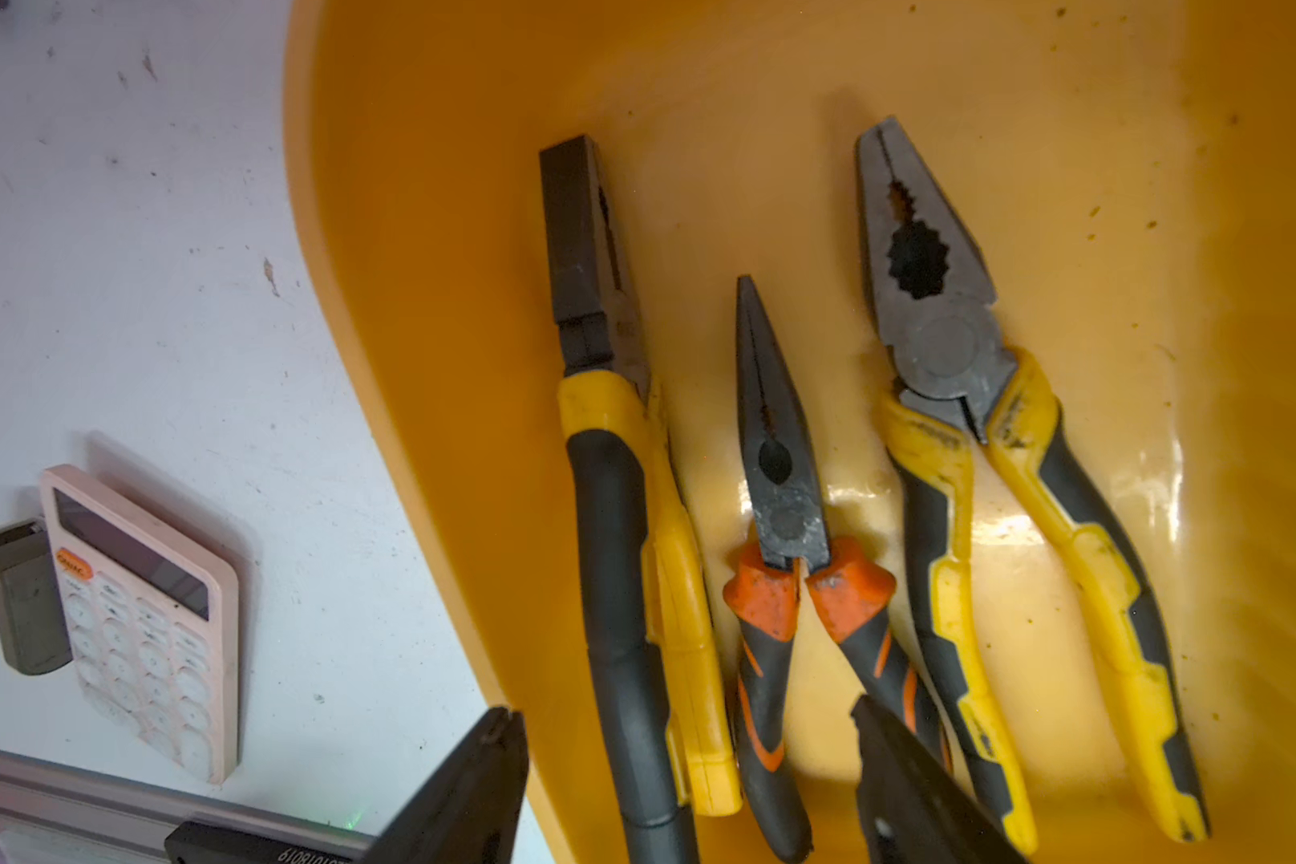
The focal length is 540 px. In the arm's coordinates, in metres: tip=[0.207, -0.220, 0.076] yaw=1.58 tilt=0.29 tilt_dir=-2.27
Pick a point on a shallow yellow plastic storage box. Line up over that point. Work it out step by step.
Shallow yellow plastic storage box: at (1180, 131)
Spot straight below the gripper: (725, 579)
Error right in the image: about 0.087 m
Error up in the image: about 0.098 m
Image right, in the arm's axes = (cos(yaw), sin(yaw)) = (cos(1.58), sin(1.58)) = (-0.009, 1.000)
Image up, in the arm's axes = (-sin(yaw), cos(yaw)) = (-1.000, -0.009)
Move = error right * image right + error up * image up = 0.087 * (-0.009, 1.000) + 0.098 * (-1.000, -0.009) = (-0.099, 0.086) m
Goal = tip + move = (0.207, -0.220) + (-0.099, 0.086) = (0.108, -0.134) m
Distance to move = sqrt((-0.099)^2 + 0.086^2) = 0.131 m
Lined up before moving (within 0.02 m)? 0.131 >= 0.02, so no
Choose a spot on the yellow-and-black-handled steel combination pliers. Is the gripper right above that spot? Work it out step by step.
Yellow-and-black-handled steel combination pliers: at (972, 385)
Spot straight below the gripper: (725, 579)
Error right in the image: about 0.052 m
Error up in the image: about 0.052 m
Image right, in the arm's axes = (cos(yaw), sin(yaw)) = (cos(1.58), sin(1.58)) = (-0.009, 1.000)
Image up, in the arm's axes = (-sin(yaw), cos(yaw)) = (-1.000, -0.009)
Move = error right * image right + error up * image up = 0.052 * (-0.009, 1.000) + 0.052 * (-1.000, -0.009) = (-0.052, 0.052) m
Goal = tip + move = (0.207, -0.220) + (-0.052, 0.052) = (0.155, -0.168) m
Distance to move = sqrt((-0.052)^2 + 0.052^2) = 0.074 m
Lined up (within 0.02 m)? 0.074 >= 0.02, so no
